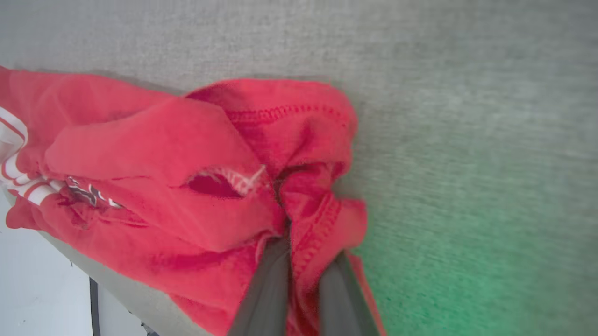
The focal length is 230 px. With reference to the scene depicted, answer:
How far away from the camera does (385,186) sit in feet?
0.285

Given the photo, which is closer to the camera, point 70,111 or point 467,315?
point 467,315

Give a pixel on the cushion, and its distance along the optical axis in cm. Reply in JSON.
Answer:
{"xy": [467, 116], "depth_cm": 7.4}

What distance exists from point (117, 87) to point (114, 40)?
3.6cm

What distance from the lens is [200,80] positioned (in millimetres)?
118

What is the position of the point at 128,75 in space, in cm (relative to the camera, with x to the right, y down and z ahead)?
(-10.7, -5.8, 14.2)

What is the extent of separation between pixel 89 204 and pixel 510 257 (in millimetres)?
243

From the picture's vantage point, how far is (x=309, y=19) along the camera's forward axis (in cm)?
9.3

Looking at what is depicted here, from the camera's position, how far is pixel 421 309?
0.086 m

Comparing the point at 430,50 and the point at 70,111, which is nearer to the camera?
the point at 430,50

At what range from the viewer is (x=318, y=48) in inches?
3.62

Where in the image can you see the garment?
(154, 154)

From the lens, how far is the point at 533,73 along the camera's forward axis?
0.067m

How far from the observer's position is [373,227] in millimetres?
91

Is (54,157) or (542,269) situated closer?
(542,269)

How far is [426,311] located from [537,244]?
44mm

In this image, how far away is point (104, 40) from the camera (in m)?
0.151

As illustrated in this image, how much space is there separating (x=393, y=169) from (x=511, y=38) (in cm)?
5.4

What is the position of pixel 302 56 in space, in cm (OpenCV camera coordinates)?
(0.1, -4.6, 9.5)
